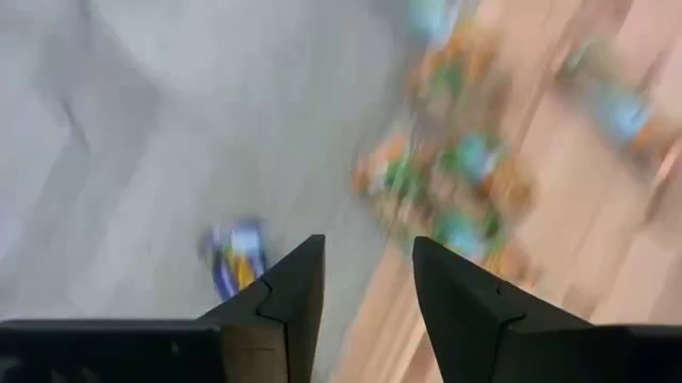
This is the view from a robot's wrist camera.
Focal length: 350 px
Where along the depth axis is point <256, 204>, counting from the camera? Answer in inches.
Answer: 8.3 inches, roughly.
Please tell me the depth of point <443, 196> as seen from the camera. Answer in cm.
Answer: Roughly 22.6 centimetres from the viewpoint.
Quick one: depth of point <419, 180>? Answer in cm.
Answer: It's roughly 22.5 centimetres from the lens.
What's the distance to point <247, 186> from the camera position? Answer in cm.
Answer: Point <247, 186> sits about 20.9 centimetres away.
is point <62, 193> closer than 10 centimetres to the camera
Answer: No
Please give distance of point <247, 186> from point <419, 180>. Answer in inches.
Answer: roughly 4.3 inches
